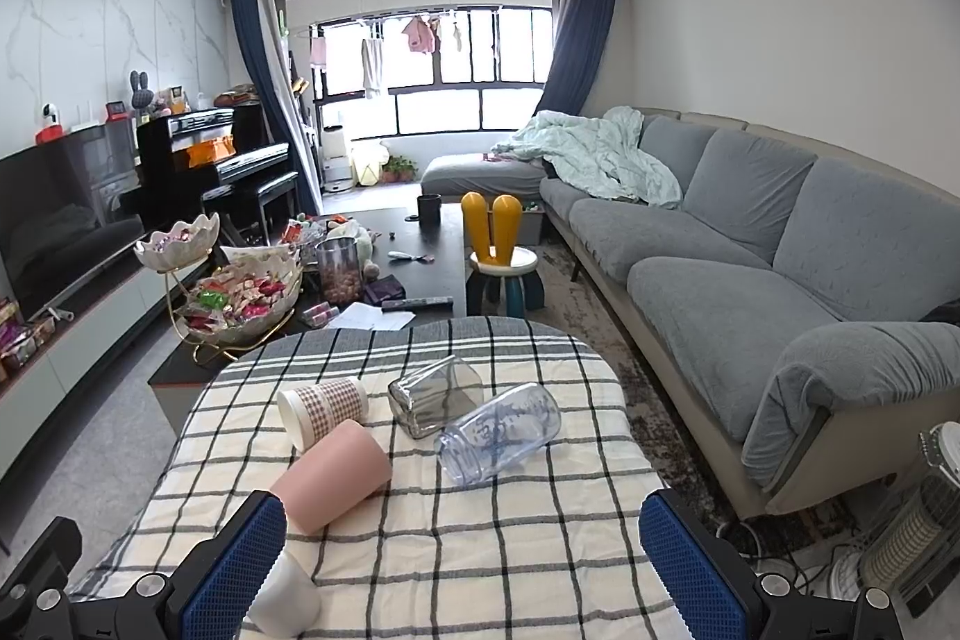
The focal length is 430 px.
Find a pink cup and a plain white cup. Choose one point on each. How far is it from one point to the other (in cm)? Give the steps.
Pink cup: at (346, 466), depth ≈ 37.0 cm
Plain white cup: at (288, 600), depth ≈ 27.0 cm
Offset in the image plane ≈ 9.1 cm
Depth offset = 37.0 - 27.0 = 10.0 cm
Straight-line distance = √(offset in the image plane² + depth offset²) = √(9.1² + 10.0²) = 13.5 cm
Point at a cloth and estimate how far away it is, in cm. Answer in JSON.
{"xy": [496, 635], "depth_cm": 28.9}
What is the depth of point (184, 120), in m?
1.820
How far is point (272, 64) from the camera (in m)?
2.486
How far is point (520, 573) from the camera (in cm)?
33.6
